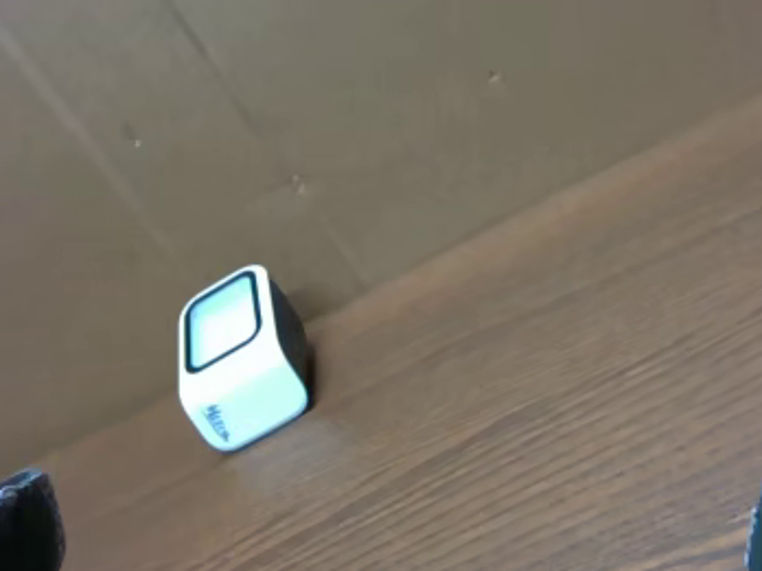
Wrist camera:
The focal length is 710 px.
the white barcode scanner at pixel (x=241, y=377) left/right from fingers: 121 mm to the left
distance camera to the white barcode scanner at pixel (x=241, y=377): 524 mm
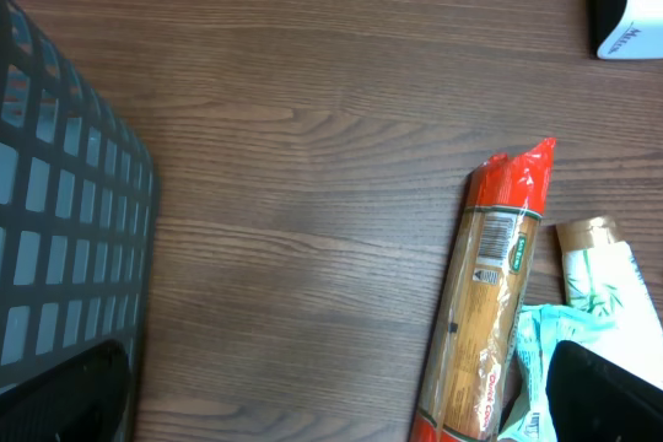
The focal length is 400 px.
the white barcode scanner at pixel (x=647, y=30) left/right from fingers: 285 mm to the right
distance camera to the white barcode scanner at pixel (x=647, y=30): 356 mm
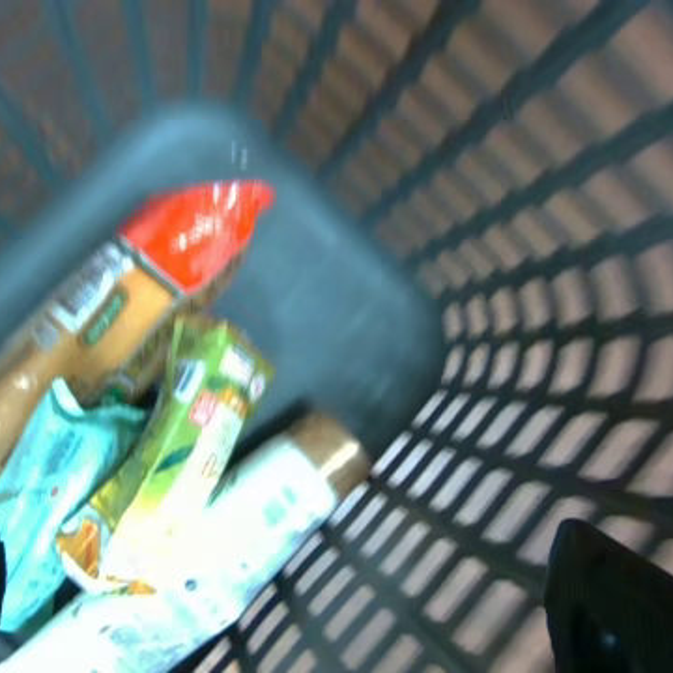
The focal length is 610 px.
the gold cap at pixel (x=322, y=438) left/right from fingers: 31 mm to the right
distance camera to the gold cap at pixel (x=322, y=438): 323 mm
